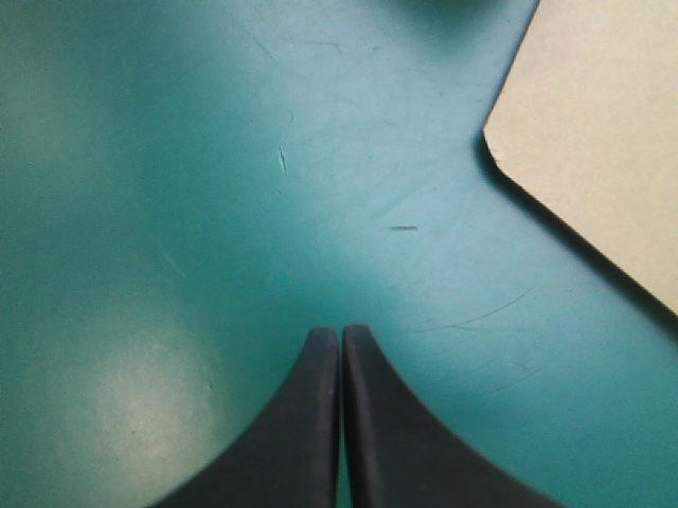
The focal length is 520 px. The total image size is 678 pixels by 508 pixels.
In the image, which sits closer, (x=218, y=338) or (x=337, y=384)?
(x=337, y=384)

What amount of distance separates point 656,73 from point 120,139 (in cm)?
19.6

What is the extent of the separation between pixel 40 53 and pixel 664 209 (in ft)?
0.771

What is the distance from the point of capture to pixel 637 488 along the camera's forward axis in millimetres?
173

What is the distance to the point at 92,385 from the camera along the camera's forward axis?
0.187 m

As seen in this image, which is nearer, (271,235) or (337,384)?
(337,384)

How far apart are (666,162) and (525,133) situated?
0.160 ft

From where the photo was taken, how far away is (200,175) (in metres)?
0.194

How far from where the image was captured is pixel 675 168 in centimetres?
18.4

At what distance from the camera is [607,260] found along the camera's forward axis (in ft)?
0.599

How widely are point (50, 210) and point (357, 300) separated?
0.118m

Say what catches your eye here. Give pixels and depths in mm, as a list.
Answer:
- box (604, 139): 187 mm

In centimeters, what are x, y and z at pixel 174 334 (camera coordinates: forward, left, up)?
(18.7, 5.7, -3.8)

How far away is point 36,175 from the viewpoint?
19.7cm

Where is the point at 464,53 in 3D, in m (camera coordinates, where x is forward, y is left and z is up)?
(0.194, -0.048, 0.064)

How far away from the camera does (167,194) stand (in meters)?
0.193

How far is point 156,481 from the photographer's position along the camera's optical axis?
18.2 centimetres

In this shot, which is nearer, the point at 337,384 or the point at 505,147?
the point at 337,384
